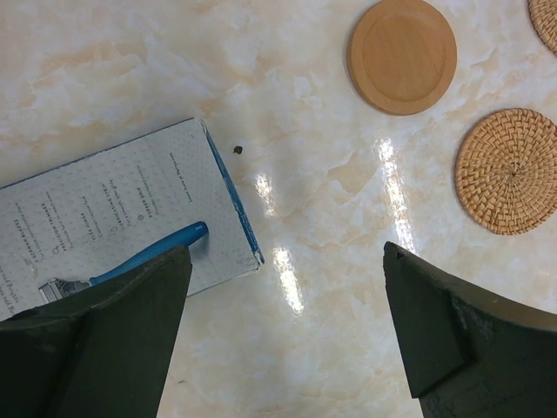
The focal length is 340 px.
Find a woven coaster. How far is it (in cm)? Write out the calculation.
Location: (506, 171)
Endpoints: (506, 110), (506, 234)
Apparent size = 234 - 110 = 124 px
Actual size ≈ 10.6 cm
Distance = focal length * actual size / apparent size = 340 * 10.6 / 124 = 29.1 cm
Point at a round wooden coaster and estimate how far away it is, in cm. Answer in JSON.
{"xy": [403, 43], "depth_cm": 26.6}
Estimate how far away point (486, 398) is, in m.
0.071
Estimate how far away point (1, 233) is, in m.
0.216
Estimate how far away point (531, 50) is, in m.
0.285
